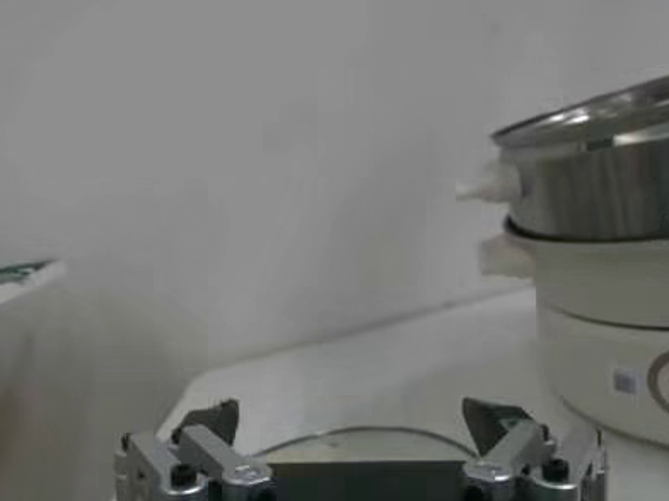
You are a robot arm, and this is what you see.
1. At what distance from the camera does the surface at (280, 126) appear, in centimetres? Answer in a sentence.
The surface at (280, 126) sits about 71.9 cm away.
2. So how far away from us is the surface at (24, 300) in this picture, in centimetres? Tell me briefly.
Looks like 78.2 cm.
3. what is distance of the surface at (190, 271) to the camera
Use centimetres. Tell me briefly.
76.2 cm from the camera.
